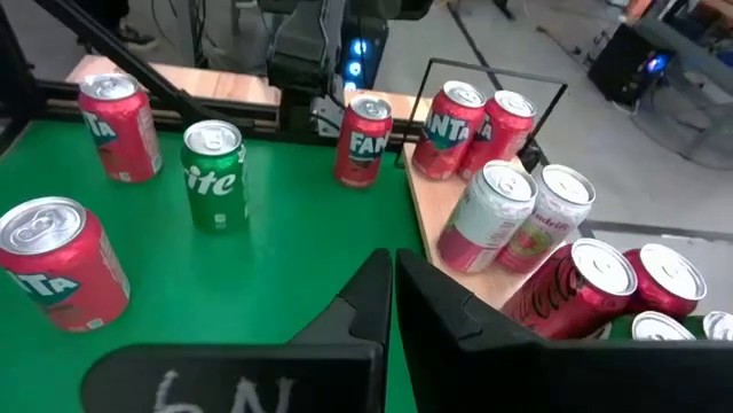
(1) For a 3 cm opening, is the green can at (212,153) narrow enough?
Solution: no
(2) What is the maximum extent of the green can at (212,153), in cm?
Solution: About 12.7 cm.
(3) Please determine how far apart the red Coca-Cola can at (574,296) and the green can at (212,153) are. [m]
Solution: That's roughly 0.340 m.
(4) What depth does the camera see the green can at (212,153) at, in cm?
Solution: Roughly 35.6 cm from the viewpoint.
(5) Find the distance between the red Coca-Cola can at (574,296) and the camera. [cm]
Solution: 29.1 cm, roughly.
